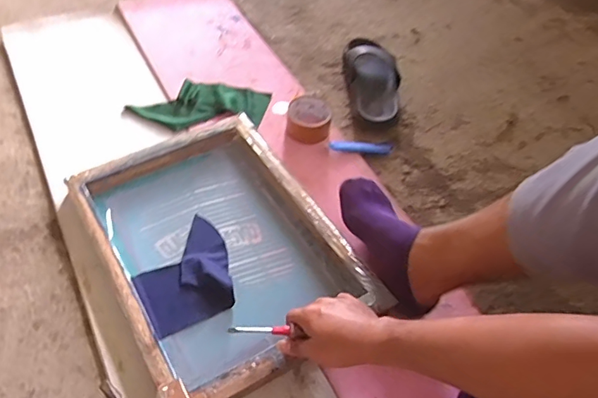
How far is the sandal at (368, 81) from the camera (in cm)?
104.9
